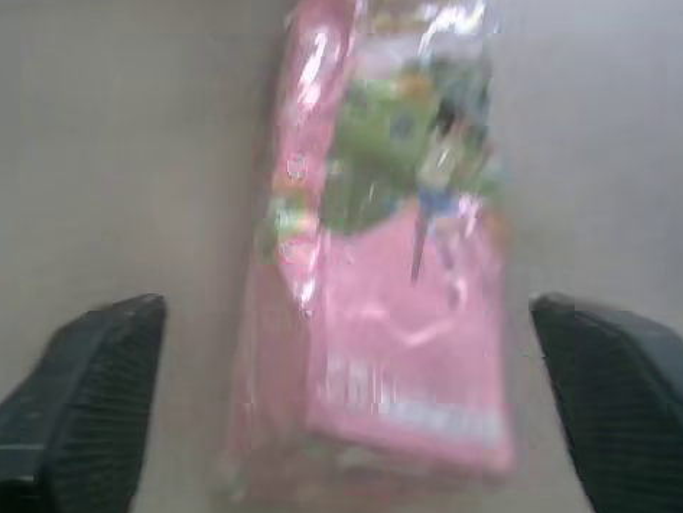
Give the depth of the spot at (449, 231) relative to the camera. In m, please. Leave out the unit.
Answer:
0.146
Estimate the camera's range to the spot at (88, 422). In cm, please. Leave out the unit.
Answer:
6.2
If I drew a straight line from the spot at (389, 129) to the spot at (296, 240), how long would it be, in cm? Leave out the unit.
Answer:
4.5
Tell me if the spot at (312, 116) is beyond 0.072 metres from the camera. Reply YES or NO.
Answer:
YES
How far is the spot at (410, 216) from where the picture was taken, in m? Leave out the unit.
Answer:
0.145
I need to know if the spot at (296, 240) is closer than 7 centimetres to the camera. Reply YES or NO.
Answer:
NO
